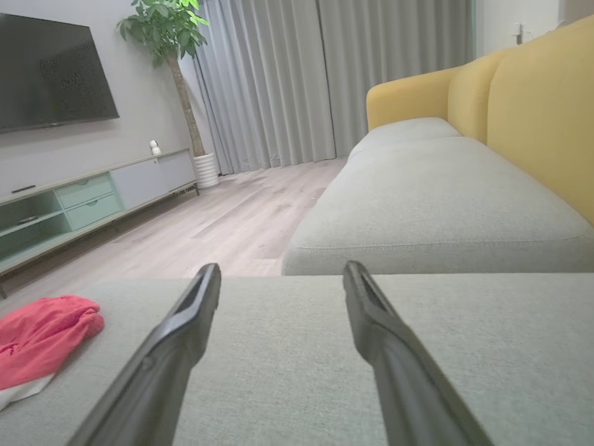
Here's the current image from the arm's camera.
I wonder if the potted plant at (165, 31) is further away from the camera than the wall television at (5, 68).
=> Yes
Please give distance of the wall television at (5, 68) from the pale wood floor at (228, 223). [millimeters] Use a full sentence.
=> Going straight from the wall television at (5, 68) to the pale wood floor at (228, 223) covers 1745 millimeters.
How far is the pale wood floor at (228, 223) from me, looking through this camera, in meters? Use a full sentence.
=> Relative to the camera, the pale wood floor at (228, 223) sits at a depth of 2.068 meters.
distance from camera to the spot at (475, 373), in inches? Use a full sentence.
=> Seen from the camera, the spot at (475, 373) lies at a depth of 8.8 inches.
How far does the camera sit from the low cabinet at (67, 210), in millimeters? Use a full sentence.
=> Relative to the camera, the low cabinet at (67, 210) sits at a depth of 1912 millimeters.
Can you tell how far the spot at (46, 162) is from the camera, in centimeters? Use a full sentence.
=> The spot at (46, 162) has a depth from the camera of 210.5 centimeters.
